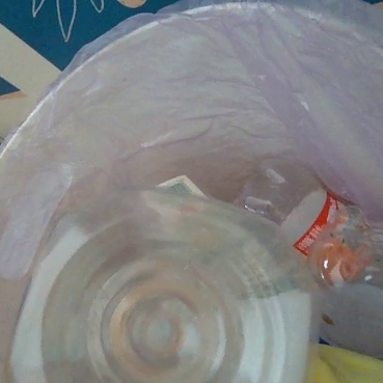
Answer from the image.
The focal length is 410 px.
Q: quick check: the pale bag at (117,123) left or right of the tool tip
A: Left.
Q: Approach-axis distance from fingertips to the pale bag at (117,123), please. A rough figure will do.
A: Approximately 0.20 m.
